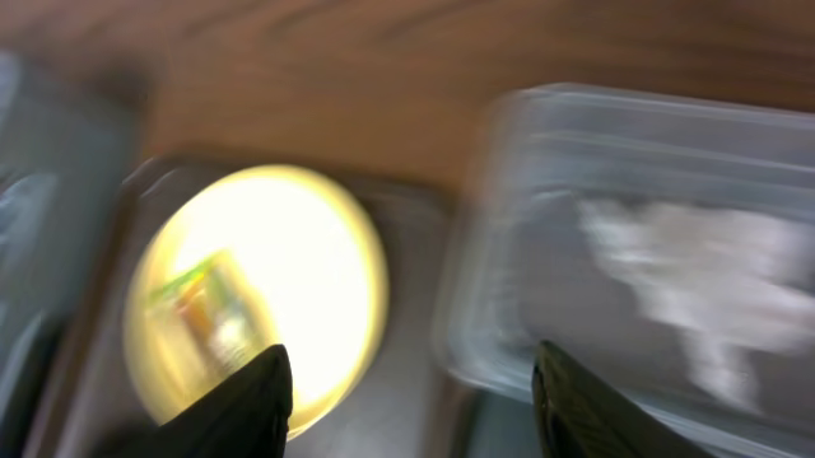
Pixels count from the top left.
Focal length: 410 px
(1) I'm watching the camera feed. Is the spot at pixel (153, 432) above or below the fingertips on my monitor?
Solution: below
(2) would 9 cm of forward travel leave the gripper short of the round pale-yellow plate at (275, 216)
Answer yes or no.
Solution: yes
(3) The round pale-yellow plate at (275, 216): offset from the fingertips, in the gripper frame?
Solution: left by 3.8 in, down by 1.9 in and forward by 8.2 in
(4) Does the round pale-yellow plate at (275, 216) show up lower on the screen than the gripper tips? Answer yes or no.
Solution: no
